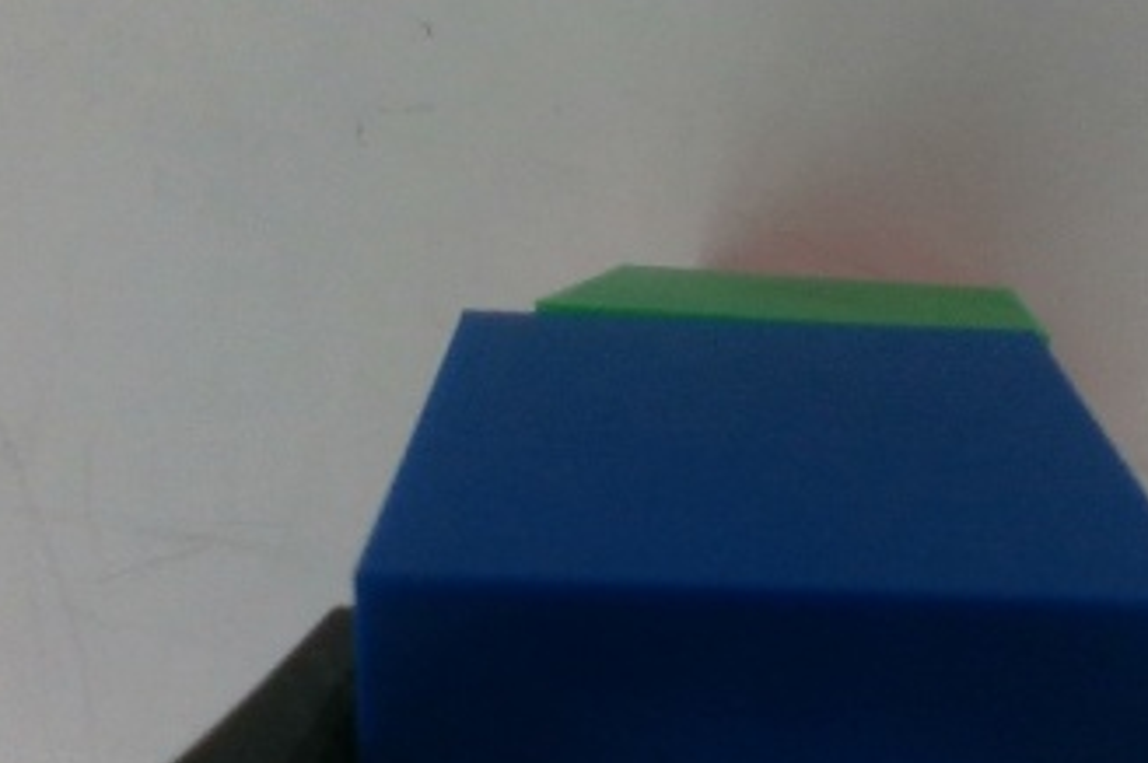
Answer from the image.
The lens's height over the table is 0.249 m.
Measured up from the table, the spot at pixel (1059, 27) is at 0.000 m.
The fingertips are 0.133 m off the table.
